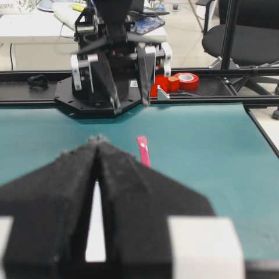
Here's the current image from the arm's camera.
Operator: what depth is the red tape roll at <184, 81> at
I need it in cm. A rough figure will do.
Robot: 87 cm
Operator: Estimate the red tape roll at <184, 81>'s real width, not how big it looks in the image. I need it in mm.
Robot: 45 mm
